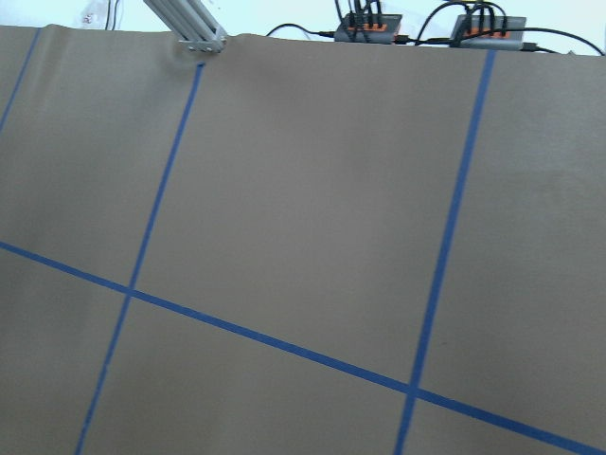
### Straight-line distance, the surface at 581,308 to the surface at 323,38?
520 mm

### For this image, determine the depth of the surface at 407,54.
548 mm

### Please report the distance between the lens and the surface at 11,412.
630 mm

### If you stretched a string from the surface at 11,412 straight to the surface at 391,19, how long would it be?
799 mm

